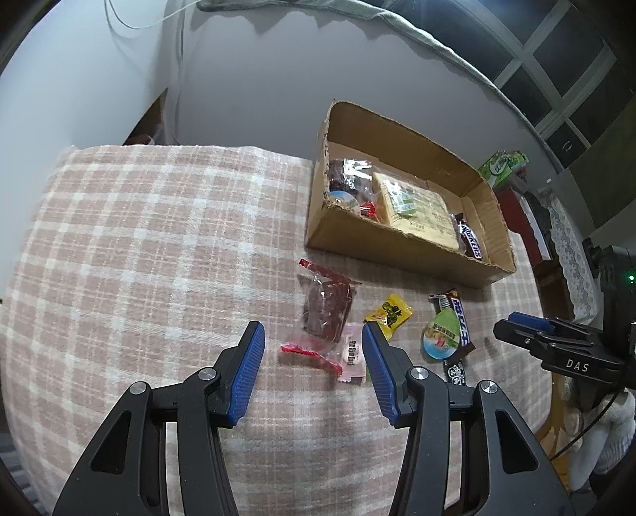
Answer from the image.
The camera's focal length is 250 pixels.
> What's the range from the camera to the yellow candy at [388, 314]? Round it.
From where the picture was taken, the yellow candy at [388, 314] is about 8 inches away.
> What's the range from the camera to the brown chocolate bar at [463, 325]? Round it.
From where the picture was taken, the brown chocolate bar at [463, 325] is about 8 inches away.
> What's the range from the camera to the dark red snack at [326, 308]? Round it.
From where the picture was taken, the dark red snack at [326, 308] is about 7 inches away.
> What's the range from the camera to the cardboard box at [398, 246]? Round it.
From where the picture was taken, the cardboard box at [398, 246] is about 8 inches away.
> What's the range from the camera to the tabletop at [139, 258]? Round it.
From where the picture was taken, the tabletop at [139, 258] is about 6 inches away.
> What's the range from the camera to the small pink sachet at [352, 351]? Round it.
From where the picture was taken, the small pink sachet at [352, 351] is about 7 inches away.
